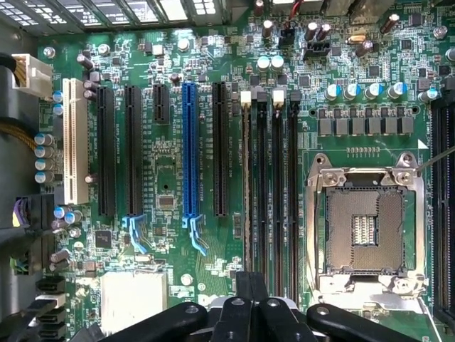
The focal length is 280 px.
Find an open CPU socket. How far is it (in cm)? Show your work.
Location: (365, 228)
Opposite edges: (366, 168), (366, 306)
Apparent span = 306 - 168 = 138 px
Physical span ≈ 8.9 cm
Depth = focal length × physical span / apparent span = 280 × 8.9 / 138 = 18.1 cm
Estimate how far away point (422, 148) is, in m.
0.184
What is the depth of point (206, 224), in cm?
19.7
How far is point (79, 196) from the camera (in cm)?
19.2
